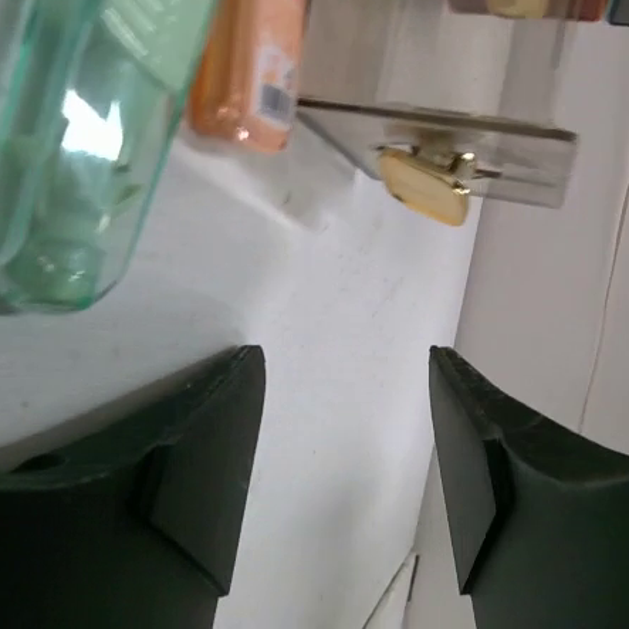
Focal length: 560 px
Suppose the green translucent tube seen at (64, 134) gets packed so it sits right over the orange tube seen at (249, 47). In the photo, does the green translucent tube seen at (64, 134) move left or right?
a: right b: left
a: right
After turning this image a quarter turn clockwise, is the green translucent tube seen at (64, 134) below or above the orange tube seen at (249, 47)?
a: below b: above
b: above
